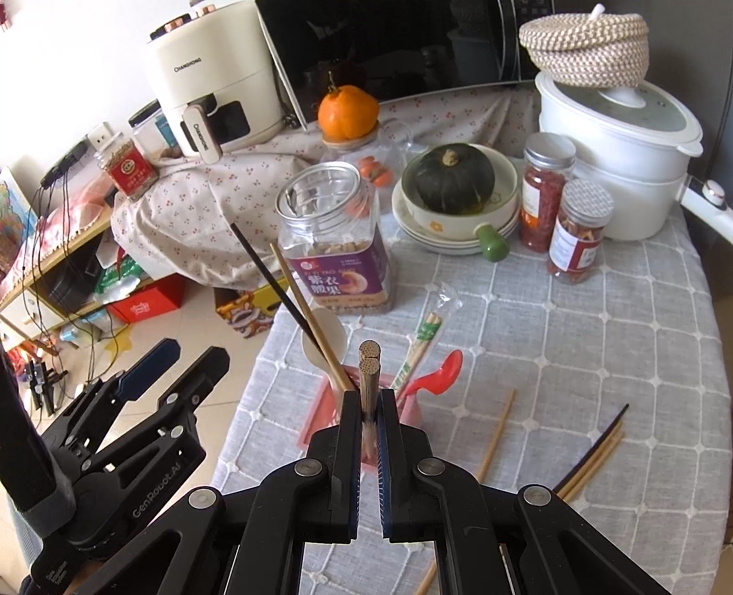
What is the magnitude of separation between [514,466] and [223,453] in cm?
31.8

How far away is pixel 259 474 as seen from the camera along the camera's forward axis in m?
0.32

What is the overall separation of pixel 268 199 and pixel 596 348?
1.905 feet

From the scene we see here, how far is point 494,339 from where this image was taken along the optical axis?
0.35 metres

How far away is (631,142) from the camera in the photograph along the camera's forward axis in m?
0.24

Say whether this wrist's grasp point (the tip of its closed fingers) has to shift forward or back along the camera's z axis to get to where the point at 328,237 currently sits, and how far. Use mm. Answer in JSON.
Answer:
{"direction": "forward", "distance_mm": 176}

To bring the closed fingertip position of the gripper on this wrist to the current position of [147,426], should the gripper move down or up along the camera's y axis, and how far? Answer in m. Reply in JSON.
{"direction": "down", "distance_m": 0.019}

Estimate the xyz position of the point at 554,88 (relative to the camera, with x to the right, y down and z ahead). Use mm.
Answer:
(227, -266, 297)

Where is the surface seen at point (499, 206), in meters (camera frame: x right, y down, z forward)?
(0.154, -0.119, 0.361)

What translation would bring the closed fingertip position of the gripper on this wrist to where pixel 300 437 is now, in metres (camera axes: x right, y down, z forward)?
(-0.074, 0.104, 0.212)

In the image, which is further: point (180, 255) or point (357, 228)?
point (180, 255)

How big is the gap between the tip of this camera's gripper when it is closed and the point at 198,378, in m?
0.10

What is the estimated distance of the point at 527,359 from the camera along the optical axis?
0.33 m

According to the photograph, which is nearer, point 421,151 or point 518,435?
point 518,435

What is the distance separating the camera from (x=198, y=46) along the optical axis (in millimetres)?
376

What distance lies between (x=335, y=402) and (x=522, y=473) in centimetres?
18.9

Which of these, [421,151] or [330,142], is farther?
[421,151]

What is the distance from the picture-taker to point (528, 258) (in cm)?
39.3

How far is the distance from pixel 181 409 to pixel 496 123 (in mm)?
662

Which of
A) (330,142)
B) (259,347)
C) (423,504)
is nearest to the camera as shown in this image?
(423,504)

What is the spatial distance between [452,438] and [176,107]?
67.8cm

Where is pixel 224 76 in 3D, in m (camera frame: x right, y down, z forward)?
(-0.246, -0.397, 0.438)

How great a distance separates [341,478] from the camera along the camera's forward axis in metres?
0.07

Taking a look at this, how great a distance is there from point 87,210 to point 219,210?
44.2 centimetres

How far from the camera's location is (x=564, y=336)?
1.078 feet

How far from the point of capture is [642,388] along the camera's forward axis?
0.27m

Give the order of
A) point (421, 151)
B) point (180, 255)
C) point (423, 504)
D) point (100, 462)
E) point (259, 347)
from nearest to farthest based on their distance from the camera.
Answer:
1. point (423, 504)
2. point (100, 462)
3. point (421, 151)
4. point (180, 255)
5. point (259, 347)
